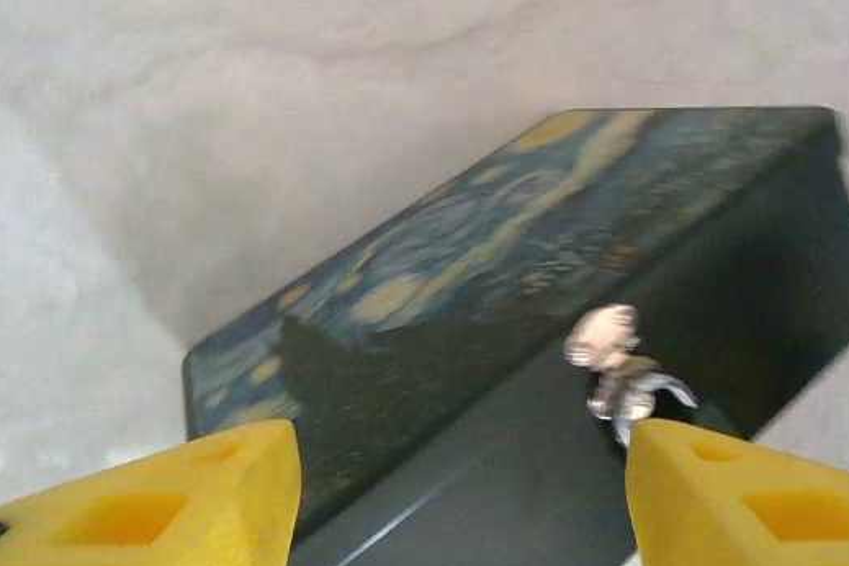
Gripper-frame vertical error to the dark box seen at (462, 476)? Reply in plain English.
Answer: For the arm to point straight at the dark box seen at (462, 476), its up/down shift in the end effector's frame is 6.6 cm down.
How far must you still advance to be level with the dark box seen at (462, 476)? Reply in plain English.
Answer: To be level with the dark box seen at (462, 476), the gripper must still advance 5.4 cm.
